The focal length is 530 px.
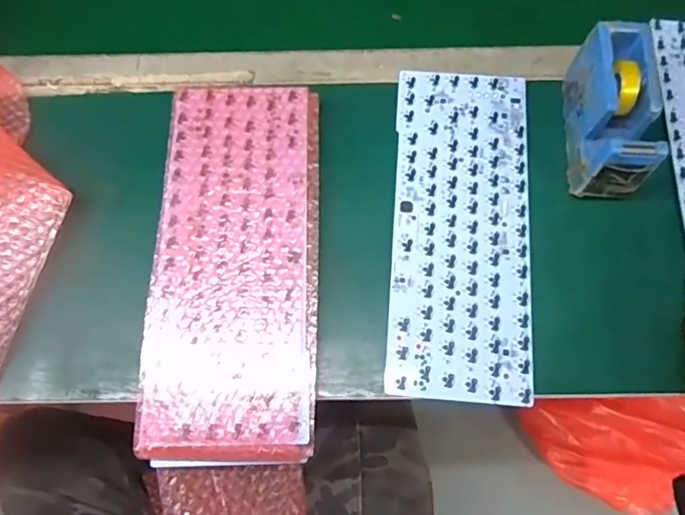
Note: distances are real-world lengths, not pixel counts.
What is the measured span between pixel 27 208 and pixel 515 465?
37.10 inches

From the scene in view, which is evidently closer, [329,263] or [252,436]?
[252,436]

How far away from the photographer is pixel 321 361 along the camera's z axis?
0.438 meters

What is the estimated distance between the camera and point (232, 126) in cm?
47.8

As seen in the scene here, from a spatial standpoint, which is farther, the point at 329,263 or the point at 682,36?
the point at 682,36

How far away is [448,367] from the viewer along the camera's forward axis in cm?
43.5

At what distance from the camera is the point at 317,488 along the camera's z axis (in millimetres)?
538

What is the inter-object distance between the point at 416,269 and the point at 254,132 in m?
0.190

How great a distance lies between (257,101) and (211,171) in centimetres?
8.0

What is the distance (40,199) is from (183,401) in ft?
0.709

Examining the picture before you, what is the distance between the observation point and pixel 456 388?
0.429 meters

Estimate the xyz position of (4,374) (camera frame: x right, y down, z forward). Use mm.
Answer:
(-280, 97, 437)

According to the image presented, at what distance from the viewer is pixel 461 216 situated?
47.6cm

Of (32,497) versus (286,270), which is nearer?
(286,270)

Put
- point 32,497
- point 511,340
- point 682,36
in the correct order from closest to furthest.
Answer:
point 511,340, point 682,36, point 32,497

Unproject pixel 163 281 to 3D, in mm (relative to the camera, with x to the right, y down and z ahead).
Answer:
(-146, 19, 429)

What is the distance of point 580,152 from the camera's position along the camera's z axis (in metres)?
0.470

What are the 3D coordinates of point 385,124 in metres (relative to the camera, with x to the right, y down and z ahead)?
(0.041, -0.128, 0.508)

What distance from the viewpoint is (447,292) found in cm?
45.5

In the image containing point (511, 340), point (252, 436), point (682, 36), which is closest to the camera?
point (252, 436)

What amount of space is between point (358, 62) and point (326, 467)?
16.36 inches

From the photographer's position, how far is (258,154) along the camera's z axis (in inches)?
18.45

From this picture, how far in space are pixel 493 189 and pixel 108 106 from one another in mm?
377
